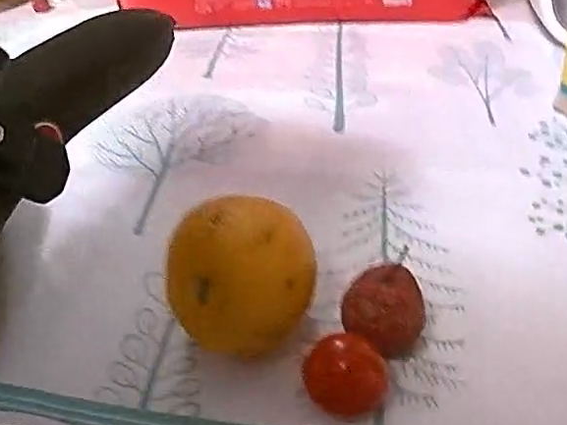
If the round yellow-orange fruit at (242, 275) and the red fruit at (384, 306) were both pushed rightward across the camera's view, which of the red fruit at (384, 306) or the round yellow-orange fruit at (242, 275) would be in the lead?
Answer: the red fruit
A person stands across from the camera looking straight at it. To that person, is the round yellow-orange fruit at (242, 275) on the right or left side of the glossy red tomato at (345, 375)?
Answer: right
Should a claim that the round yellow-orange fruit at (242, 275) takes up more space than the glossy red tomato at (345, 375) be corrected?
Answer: no
